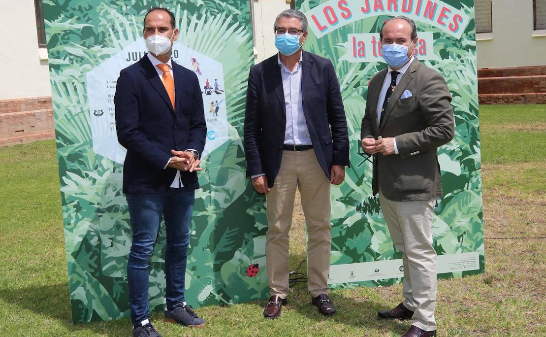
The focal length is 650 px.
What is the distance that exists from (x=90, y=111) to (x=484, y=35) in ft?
68.1

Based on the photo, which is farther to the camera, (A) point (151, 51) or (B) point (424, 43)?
(B) point (424, 43)

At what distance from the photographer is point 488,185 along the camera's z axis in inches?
343

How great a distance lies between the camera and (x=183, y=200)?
425 centimetres

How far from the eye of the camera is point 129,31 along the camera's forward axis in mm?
4443

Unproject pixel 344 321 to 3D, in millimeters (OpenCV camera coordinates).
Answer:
(494, 1050, 4451)

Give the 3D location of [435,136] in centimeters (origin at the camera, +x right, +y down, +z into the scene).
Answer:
(96, -19, 383)

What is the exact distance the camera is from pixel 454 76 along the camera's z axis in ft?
16.5

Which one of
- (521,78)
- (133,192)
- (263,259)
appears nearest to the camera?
(133,192)

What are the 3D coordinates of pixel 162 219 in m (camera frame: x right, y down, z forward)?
(-0.79, 0.37, 4.63)

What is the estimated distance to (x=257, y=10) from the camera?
20702mm

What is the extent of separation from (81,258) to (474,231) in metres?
3.03

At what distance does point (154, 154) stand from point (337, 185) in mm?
1649

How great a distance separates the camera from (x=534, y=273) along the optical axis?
17.1ft

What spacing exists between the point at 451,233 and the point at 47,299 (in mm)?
3225

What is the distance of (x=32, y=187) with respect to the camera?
9.57 meters

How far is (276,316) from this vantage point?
455cm

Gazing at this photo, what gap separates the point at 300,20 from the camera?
4.38m

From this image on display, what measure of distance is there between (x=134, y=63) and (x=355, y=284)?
239 centimetres

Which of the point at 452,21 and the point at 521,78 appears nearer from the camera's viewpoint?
the point at 452,21

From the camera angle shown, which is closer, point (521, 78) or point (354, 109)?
point (354, 109)

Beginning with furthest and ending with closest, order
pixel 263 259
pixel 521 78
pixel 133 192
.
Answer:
pixel 521 78
pixel 263 259
pixel 133 192

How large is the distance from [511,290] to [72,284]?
322 cm
